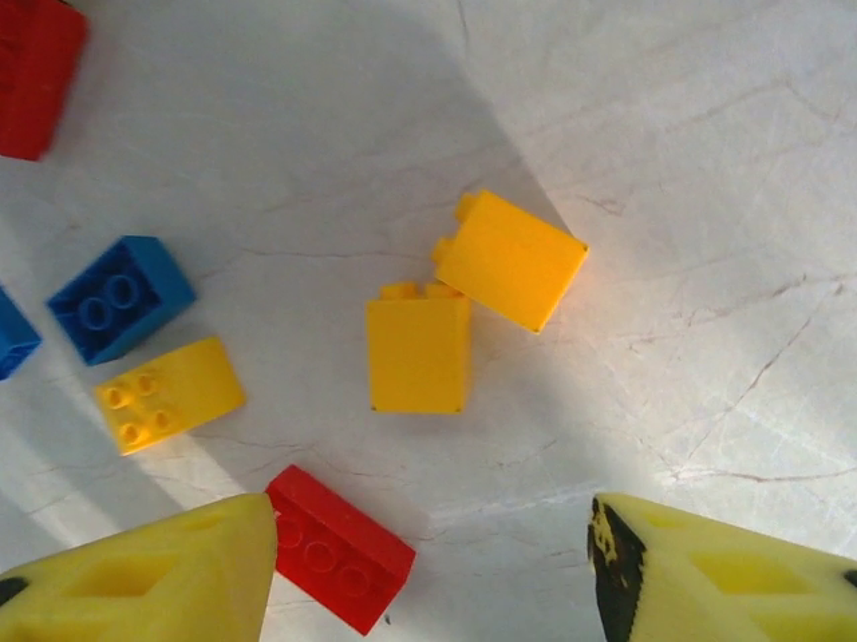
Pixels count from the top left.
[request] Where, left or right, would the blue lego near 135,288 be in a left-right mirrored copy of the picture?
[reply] right
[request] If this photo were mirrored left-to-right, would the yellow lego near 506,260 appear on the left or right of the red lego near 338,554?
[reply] left
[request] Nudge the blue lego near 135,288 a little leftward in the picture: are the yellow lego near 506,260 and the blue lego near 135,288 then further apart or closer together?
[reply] further apart
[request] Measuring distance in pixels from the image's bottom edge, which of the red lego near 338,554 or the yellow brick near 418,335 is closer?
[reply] the red lego
